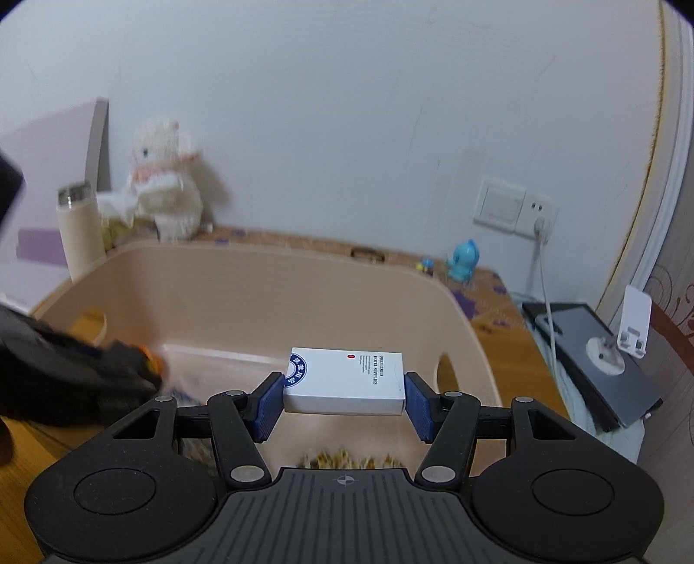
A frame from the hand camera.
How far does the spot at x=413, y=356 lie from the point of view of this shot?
~27.5 cm.
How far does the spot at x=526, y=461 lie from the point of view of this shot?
~5.6 cm.
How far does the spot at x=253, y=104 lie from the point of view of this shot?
~46.8 cm.
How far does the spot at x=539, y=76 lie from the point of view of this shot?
~37.9 cm.
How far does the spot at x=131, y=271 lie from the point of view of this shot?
~25.0 cm.
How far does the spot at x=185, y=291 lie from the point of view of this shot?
~27.4 cm.
